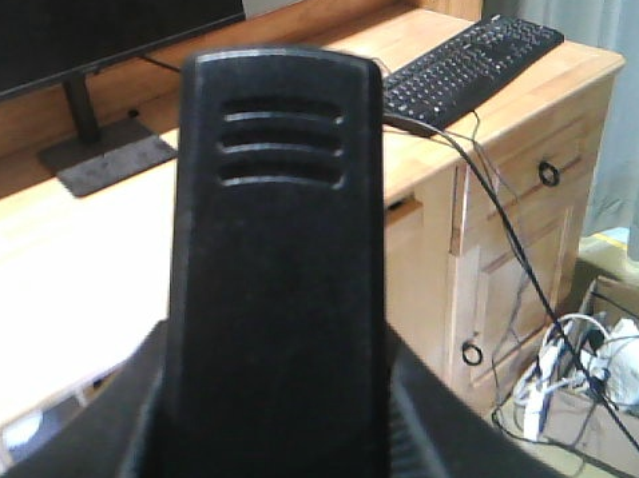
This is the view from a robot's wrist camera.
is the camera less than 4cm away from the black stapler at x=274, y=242 No.
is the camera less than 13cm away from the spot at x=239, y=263 Yes.
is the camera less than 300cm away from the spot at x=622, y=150 Yes.
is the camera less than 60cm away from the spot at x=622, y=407 No.
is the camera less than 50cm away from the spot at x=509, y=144 No.
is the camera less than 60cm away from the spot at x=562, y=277 No.
